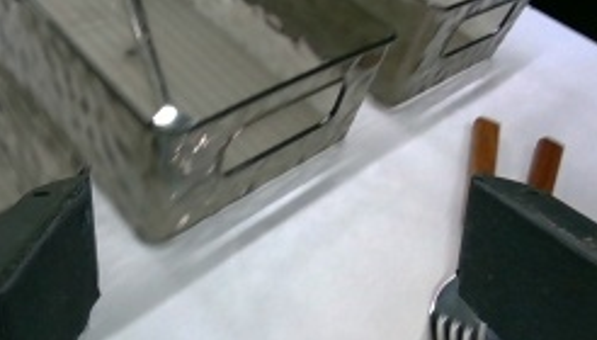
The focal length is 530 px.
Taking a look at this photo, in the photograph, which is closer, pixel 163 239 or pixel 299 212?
pixel 163 239

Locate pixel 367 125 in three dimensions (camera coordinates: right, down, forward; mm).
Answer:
(44, -29, 349)

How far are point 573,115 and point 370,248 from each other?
23.7cm

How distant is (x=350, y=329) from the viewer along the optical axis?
0.806 feet

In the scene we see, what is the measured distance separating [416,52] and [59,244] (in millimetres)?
287

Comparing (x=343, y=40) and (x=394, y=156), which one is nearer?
(x=343, y=40)

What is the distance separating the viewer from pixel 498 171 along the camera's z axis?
0.352 m

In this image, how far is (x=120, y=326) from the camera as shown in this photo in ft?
0.704

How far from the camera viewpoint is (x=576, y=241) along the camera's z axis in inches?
3.14

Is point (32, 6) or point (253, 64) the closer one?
point (32, 6)

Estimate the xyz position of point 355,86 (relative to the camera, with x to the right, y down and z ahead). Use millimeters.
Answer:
(29, -44, 285)

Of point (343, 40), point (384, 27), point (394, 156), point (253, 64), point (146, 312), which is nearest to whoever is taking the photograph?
point (146, 312)

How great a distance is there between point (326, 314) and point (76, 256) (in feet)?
0.581

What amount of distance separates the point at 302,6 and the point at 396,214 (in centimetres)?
13.4

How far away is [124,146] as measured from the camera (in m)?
0.211

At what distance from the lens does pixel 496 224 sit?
0.308 ft

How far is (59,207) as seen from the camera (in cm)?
8.1

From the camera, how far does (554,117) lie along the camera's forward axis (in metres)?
0.412

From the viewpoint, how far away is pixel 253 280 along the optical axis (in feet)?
0.813

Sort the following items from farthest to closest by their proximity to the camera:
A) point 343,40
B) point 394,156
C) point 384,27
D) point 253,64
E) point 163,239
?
point 253,64, point 394,156, point 343,40, point 384,27, point 163,239

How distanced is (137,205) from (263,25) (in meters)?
0.168

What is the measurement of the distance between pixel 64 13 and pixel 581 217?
1.133 ft

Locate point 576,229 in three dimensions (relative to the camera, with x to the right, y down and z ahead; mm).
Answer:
(41, 9, 83)
